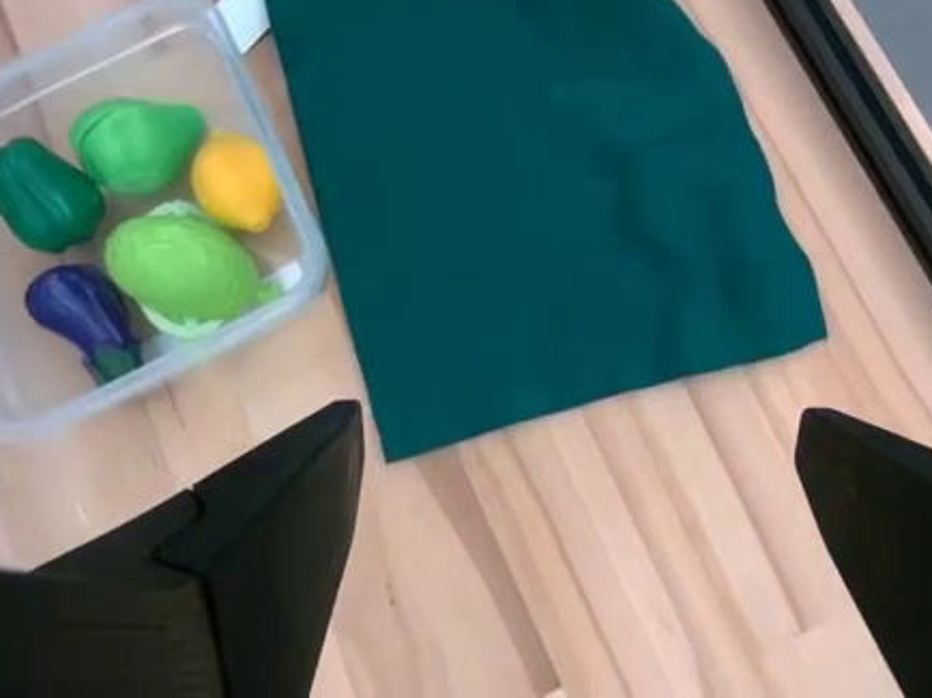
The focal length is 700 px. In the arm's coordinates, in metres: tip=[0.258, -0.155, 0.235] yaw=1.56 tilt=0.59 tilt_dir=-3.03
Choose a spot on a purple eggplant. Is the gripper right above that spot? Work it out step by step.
Purple eggplant: pixel (74, 301)
Where the gripper would land: (569, 463)
Offset right in the picture ≈ -0.241 m
Offset up in the picture ≈ 0.074 m
Picture right, in the arm's axes = (cos(yaw), sin(yaw)) = (cos(1.56), sin(1.56)) = (0.011, 1.000)
Picture up, in the arm's axes = (-sin(yaw), cos(yaw)) = (-1.000, 0.011)
Move = offset right × picture right + offset up × picture up = -0.241 × (0.011, 1.000) + 0.074 × (-1.000, 0.011) = (-0.077, -0.240) m
Goal = tip + move = (0.258, -0.155) + (-0.077, -0.240) = (0.181, -0.395) m
Length of the move = √((-0.077)² + (-0.240)²) = 0.252 m
Lined up (within 0.02 m)? 0.252 ≥ 0.02, so no
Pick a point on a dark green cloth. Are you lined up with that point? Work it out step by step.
Dark green cloth: pixel (570, 260)
Where the gripper would land: (569, 463)
Offset right in the picture ≈ 0.002 m
Offset up in the picture ≈ 0.100 m
Picture right, in the arm's axes = (cos(yaw), sin(yaw)) = (cos(1.56), sin(1.56)) = (0.011, 1.000)
Picture up, in the arm's axes = (-sin(yaw), cos(yaw)) = (-1.000, 0.011)
Move = offset right × picture right + offset up × picture up = 0.002 × (0.011, 1.000) + 0.100 × (-1.000, 0.011) = (-0.100, 0.003) m
Goal = tip + move = (0.258, -0.155) + (-0.100, 0.003) = (0.158, -0.152) m
Length of the move = √((-0.100)² + 0.003²) = 0.100 m
Lined up (within 0.02 m)? 0.100 ≥ 0.02, so no
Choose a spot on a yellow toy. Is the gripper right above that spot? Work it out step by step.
Yellow toy: pixel (237, 190)
Where the gripper would land: (569, 463)
Offset right in the picture ≈ -0.157 m
Offset up in the picture ≈ 0.126 m
Picture right, in the arm's axes = (cos(yaw), sin(yaw)) = (cos(1.56), sin(1.56)) = (0.011, 1.000)
Picture up, in the arm's axes = (-sin(yaw), cos(yaw)) = (-1.000, 0.011)
Move = offset right × picture right + offset up × picture up = -0.157 × (0.011, 1.000) + 0.126 × (-1.000, 0.011) = (-0.128, -0.156) m
Goal = tip + move = (0.258, -0.155) + (-0.128, -0.156) = (0.130, -0.311) m
Length of the move = √((-0.128)² + (-0.156)²) = 0.202 m
Lined up (within 0.02 m)? 0.202 ≥ 0.02, so no
